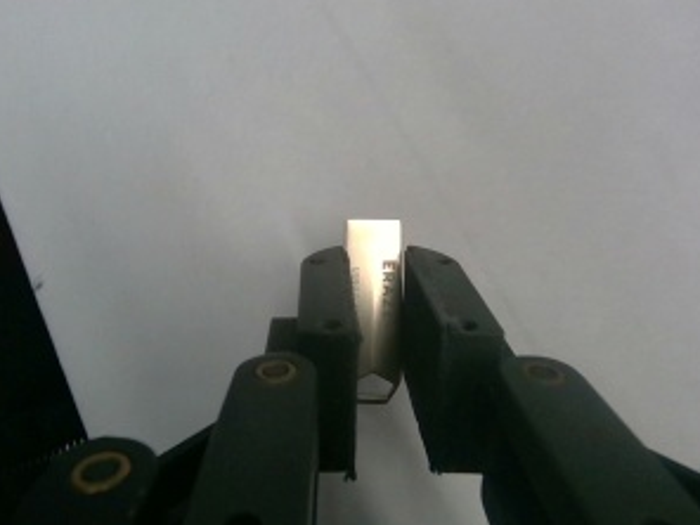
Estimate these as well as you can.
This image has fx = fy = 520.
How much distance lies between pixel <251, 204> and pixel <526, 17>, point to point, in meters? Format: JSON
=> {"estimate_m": 0.094}
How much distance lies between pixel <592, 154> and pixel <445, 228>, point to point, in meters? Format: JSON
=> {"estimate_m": 0.044}
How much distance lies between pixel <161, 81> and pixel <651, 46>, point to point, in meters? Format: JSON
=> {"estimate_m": 0.139}
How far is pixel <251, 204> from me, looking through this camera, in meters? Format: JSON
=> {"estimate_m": 0.140}
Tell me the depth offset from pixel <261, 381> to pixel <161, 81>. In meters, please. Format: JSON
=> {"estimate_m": 0.081}
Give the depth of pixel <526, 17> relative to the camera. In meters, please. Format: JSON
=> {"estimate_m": 0.149}
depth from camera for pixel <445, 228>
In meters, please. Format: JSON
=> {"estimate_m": 0.136}
